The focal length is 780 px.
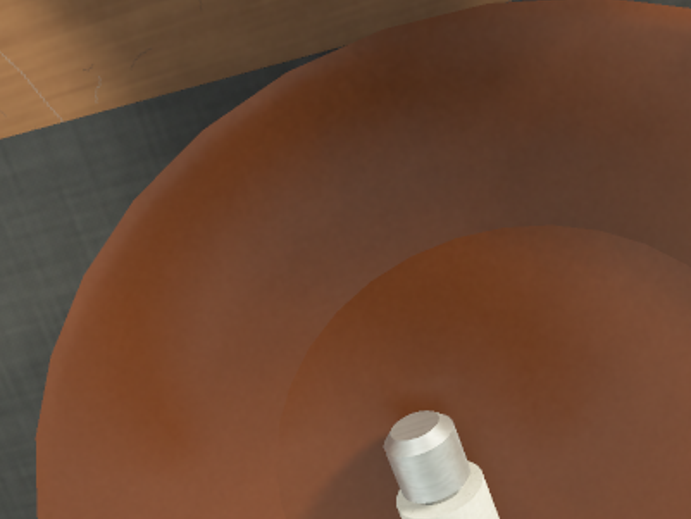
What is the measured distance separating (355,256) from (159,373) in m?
0.040

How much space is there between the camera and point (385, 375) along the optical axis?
15.0 cm

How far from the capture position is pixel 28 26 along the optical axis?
14.3 centimetres

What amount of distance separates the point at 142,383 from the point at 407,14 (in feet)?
0.262

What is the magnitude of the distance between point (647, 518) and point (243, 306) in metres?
0.092

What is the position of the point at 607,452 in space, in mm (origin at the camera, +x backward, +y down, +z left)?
(-151, 38, -52)

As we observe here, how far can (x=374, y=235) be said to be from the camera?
139 mm

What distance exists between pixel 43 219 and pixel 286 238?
4.9 centimetres

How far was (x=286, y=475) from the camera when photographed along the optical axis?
15.8cm

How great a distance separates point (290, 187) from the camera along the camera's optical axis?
0.128 metres

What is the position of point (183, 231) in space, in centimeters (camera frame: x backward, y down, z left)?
(-12.8, -0.4, 2.6)

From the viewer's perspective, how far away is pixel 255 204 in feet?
0.423

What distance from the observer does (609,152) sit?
0.127 m

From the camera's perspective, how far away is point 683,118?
12.0 cm
